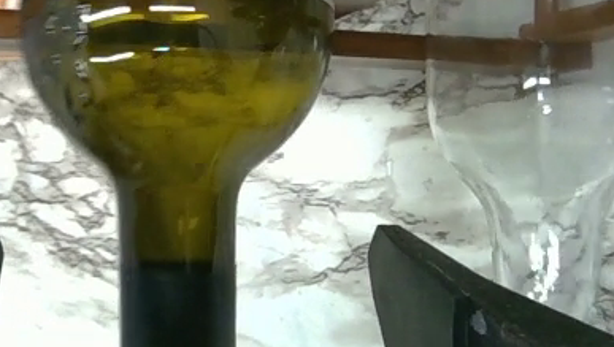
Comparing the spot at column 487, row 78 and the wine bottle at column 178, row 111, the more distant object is the spot at column 487, row 78.
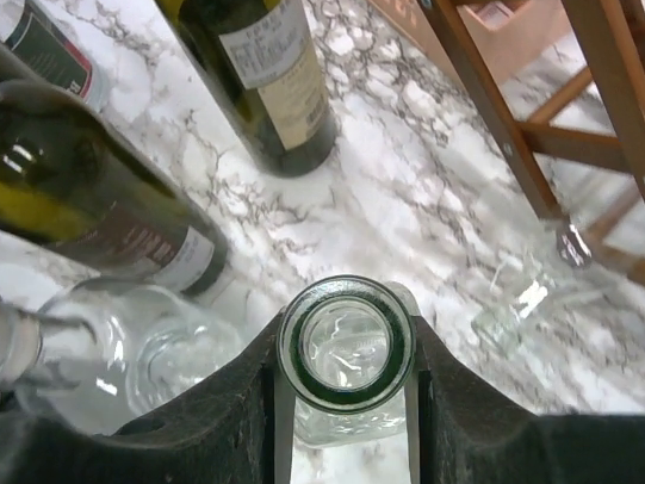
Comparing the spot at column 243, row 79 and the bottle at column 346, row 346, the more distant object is the spot at column 243, row 79.
